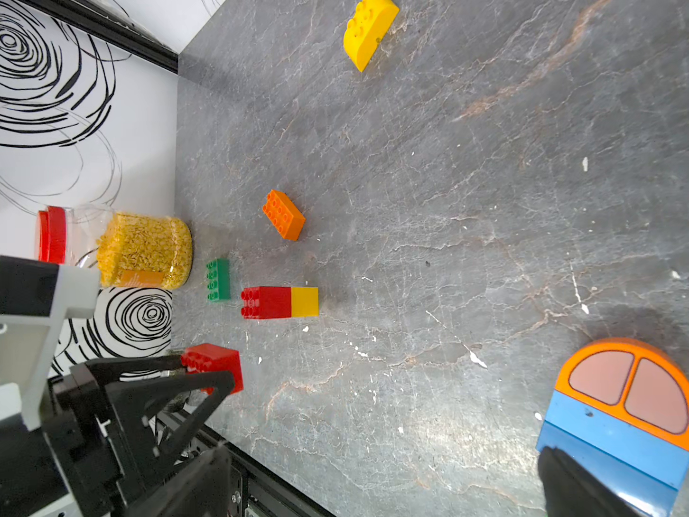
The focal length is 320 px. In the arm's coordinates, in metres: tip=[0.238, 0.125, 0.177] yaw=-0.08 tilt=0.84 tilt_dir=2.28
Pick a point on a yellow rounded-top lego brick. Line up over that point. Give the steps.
Yellow rounded-top lego brick: pixel (370, 22)
Where the gripper would land: (534, 378)
Error right in the image ≈ -0.132 m
Error up in the image ≈ 0.307 m
Image right, in the arm's axes = (cos(yaw), sin(yaw)) = (cos(-0.08), sin(-0.08)) = (0.997, -0.080)
Image up, in the arm's axes = (-sin(yaw), cos(yaw)) = (0.080, 0.997)
Move = error right × image right + error up × image up = -0.132 × (0.997, -0.080) + 0.307 × (0.080, 0.997) = (-0.107, 0.317) m
Target = tip + move = (0.238, 0.125) + (-0.107, 0.317) = (0.131, 0.442) m
Length of the move = √((-0.107)² + 0.317²) = 0.335 m
Lined up before the move (within 0.02 m)? 0.335 ≥ 0.02, so no
